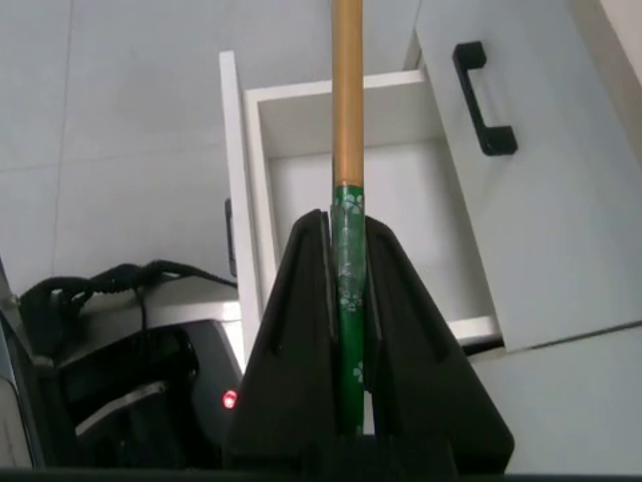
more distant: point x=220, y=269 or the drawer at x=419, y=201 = point x=220, y=269
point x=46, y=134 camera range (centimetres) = 113
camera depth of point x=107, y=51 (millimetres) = 1205
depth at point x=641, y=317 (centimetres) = 22
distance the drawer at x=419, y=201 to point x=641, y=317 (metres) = 0.42
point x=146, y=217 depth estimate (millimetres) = 1033
